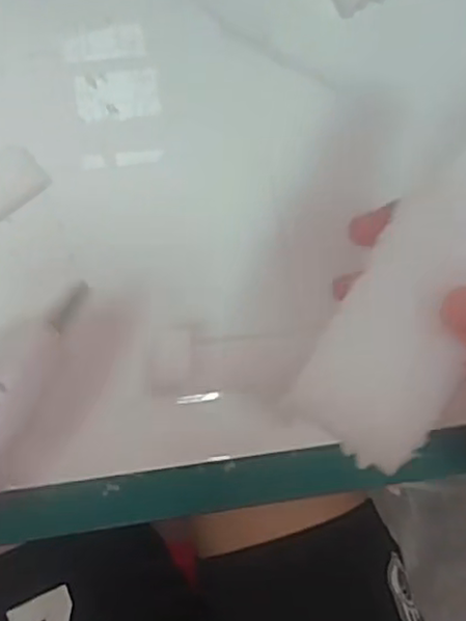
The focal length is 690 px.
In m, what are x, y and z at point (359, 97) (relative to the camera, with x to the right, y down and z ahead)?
(0.070, -0.120, 0.391)

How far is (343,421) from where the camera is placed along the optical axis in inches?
9.51

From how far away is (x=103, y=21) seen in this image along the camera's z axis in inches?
15.62

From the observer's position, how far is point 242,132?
15.41 inches

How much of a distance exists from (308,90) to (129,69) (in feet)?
0.34

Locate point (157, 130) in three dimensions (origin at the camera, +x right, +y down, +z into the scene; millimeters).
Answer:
(-44, -104, 389)

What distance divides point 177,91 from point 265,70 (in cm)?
5.3

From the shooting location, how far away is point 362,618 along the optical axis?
0.49 metres

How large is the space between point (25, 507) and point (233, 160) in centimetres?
21.5

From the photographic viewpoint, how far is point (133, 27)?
399 millimetres

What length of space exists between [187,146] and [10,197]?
0.10 meters

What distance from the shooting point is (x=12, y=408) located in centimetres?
23.4

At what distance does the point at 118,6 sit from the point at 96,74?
0.156 ft

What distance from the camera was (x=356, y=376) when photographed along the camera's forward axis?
0.24m

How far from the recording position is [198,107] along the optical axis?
1.292 ft

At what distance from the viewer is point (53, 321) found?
253 millimetres

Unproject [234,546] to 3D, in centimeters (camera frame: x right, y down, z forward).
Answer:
(-0.1, 17.3, 51.5)
